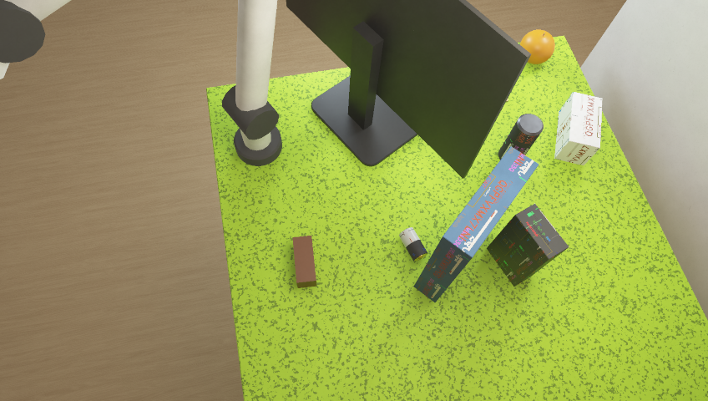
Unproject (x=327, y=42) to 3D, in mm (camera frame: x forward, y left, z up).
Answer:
(1068, 56, 337)

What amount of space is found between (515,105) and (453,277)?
21.61 inches

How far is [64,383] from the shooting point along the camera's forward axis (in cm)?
158.2

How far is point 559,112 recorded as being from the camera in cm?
117.2

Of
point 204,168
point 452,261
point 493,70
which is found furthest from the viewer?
point 204,168

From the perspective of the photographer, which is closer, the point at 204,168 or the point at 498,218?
the point at 498,218

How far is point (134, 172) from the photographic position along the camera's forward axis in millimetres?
1901

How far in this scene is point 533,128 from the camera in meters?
1.00

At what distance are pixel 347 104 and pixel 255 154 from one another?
248 millimetres

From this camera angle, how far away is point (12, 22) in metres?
0.59

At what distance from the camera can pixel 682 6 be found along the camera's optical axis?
3.522ft

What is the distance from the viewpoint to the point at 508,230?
3.011 feet

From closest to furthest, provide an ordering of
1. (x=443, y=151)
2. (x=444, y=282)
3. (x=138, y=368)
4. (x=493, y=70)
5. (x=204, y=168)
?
(x=493, y=70)
(x=444, y=282)
(x=443, y=151)
(x=138, y=368)
(x=204, y=168)

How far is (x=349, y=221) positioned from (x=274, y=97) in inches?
13.99

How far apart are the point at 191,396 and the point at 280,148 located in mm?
953

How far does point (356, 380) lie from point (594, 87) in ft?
3.47

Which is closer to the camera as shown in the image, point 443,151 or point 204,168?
point 443,151

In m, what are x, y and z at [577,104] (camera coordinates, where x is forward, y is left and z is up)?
(1.098, -0.489, 0.211)

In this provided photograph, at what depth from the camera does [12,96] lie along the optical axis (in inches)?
79.47

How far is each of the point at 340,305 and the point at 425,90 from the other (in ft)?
1.42

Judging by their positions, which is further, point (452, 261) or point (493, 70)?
point (452, 261)

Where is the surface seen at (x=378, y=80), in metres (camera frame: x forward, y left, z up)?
(0.992, -0.049, 0.237)

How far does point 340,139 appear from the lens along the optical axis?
1.11 meters
